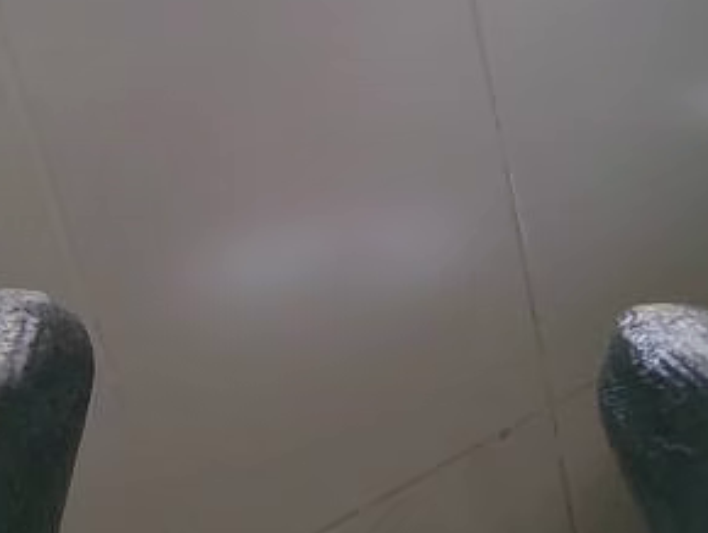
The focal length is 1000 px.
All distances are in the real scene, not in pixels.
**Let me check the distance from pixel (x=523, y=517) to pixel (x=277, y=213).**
199 mm

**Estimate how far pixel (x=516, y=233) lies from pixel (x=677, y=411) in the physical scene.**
357 mm

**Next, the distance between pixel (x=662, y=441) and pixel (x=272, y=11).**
294 mm

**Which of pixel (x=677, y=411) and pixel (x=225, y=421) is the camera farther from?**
pixel (x=225, y=421)

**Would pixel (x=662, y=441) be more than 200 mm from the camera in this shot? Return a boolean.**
false

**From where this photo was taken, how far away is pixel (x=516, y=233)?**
444 mm

